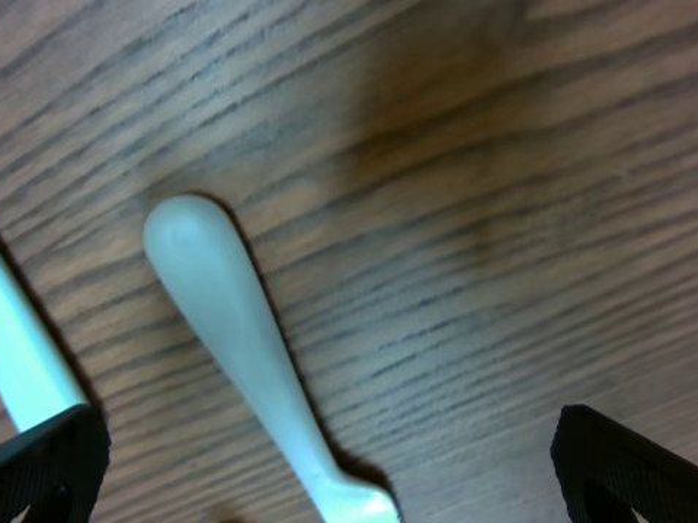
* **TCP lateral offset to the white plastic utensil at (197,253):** 3.1 centimetres left
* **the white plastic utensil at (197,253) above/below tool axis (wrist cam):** 2.4 centimetres up
